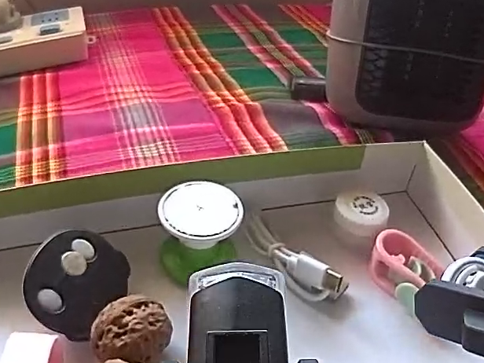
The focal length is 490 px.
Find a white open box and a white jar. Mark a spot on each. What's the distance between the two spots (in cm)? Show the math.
White open box: pixel (461, 197), depth ≈ 21.7 cm
White jar: pixel (361, 214), depth ≈ 21.9 cm
Offset across the image ≈ 5.3 cm
Depth offset = 21.9 - 21.7 = 0.2 cm
Distance = √(offset across the image² + depth offset²) = √(5.3² + 0.2²) = 5.3 cm
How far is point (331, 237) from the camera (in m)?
0.23
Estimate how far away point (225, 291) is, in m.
0.12
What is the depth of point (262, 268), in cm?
13.2
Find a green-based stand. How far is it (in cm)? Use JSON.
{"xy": [199, 221], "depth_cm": 18.9}
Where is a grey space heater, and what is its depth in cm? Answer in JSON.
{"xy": [418, 32], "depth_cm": 25.6}
